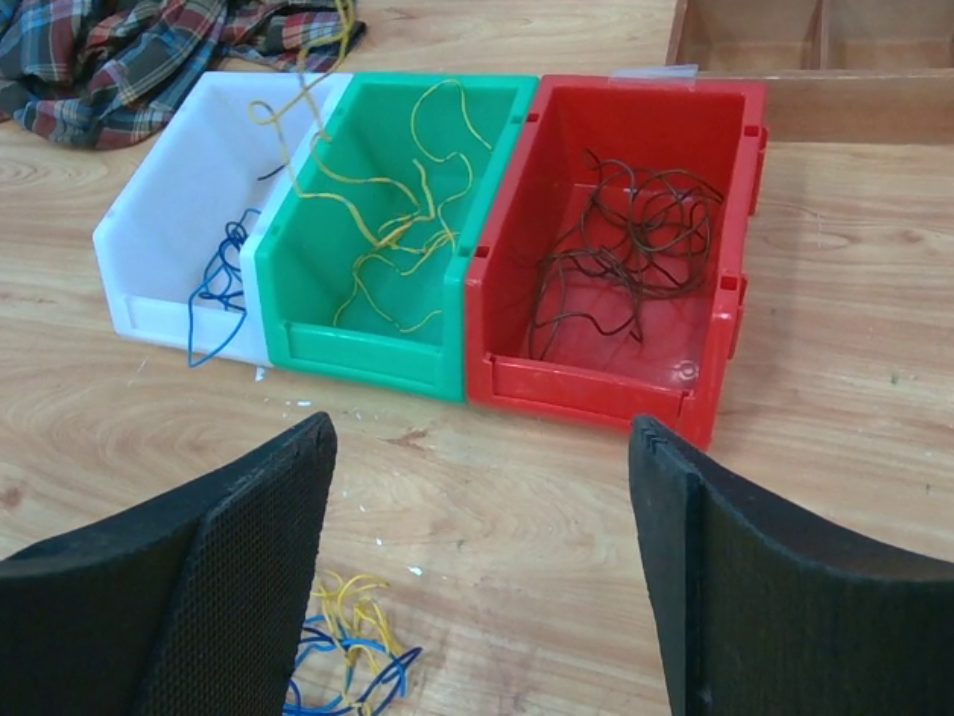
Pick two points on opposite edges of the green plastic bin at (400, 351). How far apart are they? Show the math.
Physical span ≈ 18.3 cm
Opposite edges: (348, 378), (419, 75)
Apparent span = √((419 − 348)² + (378 − 75)²) = 311 px
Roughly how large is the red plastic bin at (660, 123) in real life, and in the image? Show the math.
Physical span ≈ 18.0 cm
Opposite edges: (579, 420), (646, 81)
Apparent span = √((646 − 579)² + (420 − 81)²) = 346 px
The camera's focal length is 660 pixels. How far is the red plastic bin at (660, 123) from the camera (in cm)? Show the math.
Depth = focal length × physical span ÷ apparent span = 660 × 18.0 ÷ 346 = 34.3 cm
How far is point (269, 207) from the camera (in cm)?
35.9
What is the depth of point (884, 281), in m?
0.344
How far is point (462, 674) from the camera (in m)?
0.297
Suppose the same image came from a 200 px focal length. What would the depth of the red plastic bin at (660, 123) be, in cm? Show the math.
Depth = focal length × physical span ÷ apparent span = 200 × 18.0 ÷ 346 = 10.4 cm
